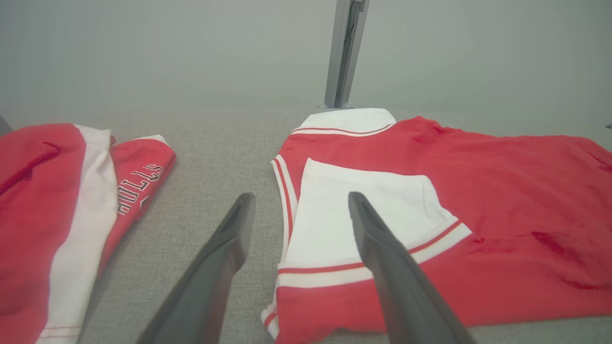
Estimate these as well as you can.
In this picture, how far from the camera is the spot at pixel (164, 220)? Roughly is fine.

20 centimeters

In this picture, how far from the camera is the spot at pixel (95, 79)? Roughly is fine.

58 centimeters

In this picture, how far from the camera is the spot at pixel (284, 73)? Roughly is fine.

61 centimeters

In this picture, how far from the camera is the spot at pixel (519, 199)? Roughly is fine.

24 centimeters

